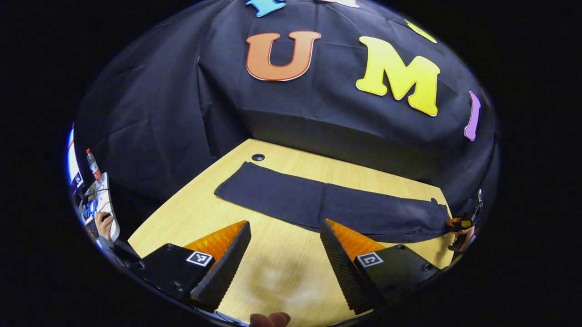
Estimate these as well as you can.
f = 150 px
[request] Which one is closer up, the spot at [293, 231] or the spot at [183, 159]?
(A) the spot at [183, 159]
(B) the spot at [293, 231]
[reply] B
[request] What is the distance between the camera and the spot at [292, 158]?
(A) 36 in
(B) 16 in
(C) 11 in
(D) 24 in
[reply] D
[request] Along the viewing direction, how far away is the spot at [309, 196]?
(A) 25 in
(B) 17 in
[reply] B
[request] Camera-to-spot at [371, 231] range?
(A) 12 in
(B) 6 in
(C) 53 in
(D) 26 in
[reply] A
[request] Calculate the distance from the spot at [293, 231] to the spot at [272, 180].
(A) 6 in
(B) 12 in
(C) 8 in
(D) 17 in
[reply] C
